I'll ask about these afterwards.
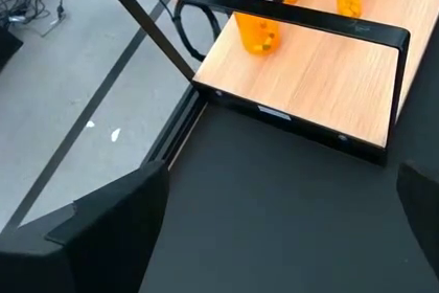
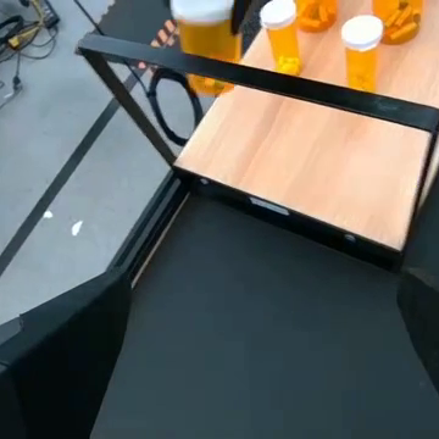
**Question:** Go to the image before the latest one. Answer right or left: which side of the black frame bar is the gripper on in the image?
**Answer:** Left

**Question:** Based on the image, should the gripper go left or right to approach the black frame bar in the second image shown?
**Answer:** Left

